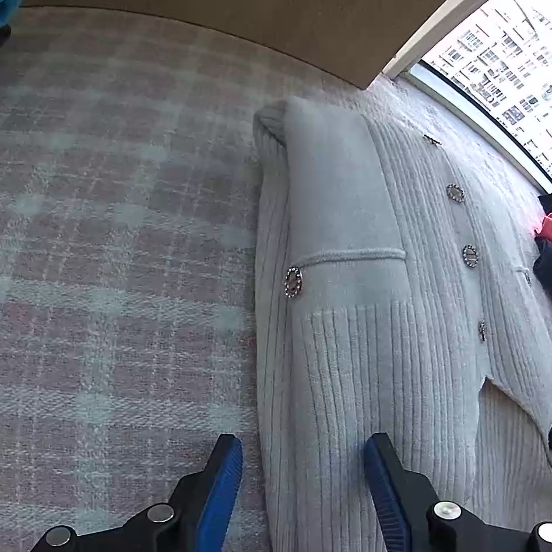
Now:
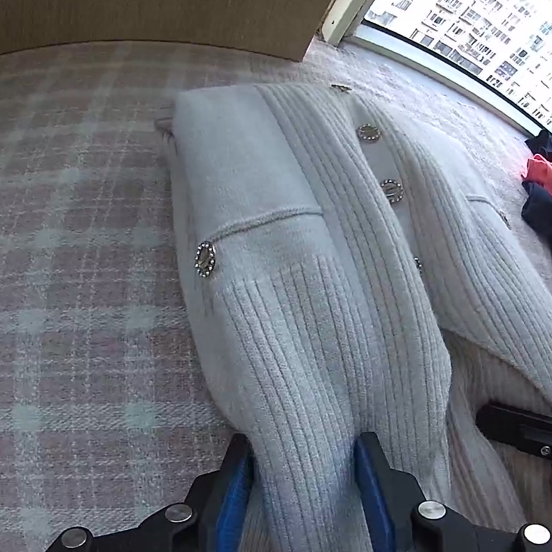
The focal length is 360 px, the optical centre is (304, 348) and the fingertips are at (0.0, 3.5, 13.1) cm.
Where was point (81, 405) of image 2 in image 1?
[161, 401]
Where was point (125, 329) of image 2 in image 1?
[214, 328]
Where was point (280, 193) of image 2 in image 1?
[371, 232]
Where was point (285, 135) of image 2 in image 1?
[385, 177]
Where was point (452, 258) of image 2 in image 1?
[505, 324]
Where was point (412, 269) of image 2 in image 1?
[473, 328]
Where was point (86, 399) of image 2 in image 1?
[167, 395]
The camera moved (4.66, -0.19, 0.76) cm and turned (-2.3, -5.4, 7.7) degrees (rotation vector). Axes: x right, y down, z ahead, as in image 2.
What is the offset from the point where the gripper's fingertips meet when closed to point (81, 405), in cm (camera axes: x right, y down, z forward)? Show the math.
Match in image 1: (161, 401)
Lens distortion: too large to triangulate
Depth by eye ≈ 11.2 cm
Right of the camera ≈ -8.2 cm
Down from the camera ≈ 2.1 cm
Offset = (right, down, depth) - fingertips = (-8.2, 2.1, 11.2) - (0.0, 3.5, 13.1) = (-8.2, -1.4, -1.9) cm
Between the fingers? no
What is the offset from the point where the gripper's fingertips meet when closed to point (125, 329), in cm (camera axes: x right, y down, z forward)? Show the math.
Match in image 1: (214, 328)
Lens distortion: too large to triangulate
Depth by eye ≈ 12.7 cm
Right of the camera ≈ -6.9 cm
Down from the camera ≈ -0.7 cm
Offset = (right, down, depth) - fingertips = (-6.9, -0.7, 12.7) - (0.0, 3.5, 13.1) = (-6.9, -4.2, -0.4) cm
Between the fingers? no
